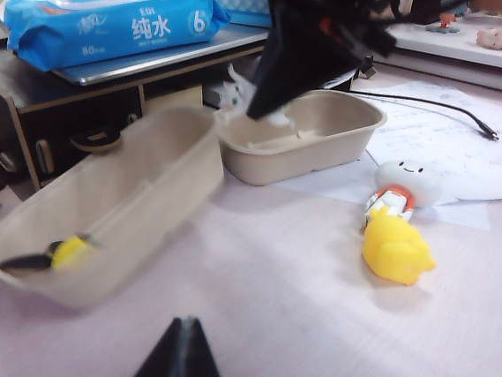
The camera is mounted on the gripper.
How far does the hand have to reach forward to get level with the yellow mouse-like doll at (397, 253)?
Around 14.6 cm.
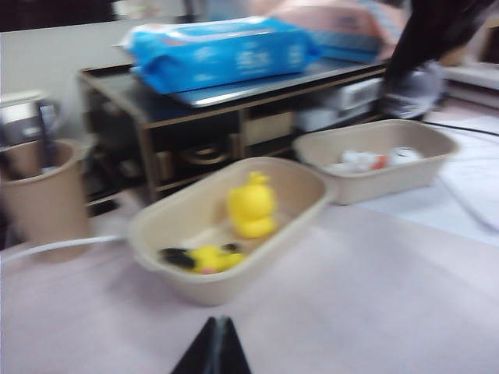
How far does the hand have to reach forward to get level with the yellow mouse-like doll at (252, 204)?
Around 21.0 cm.
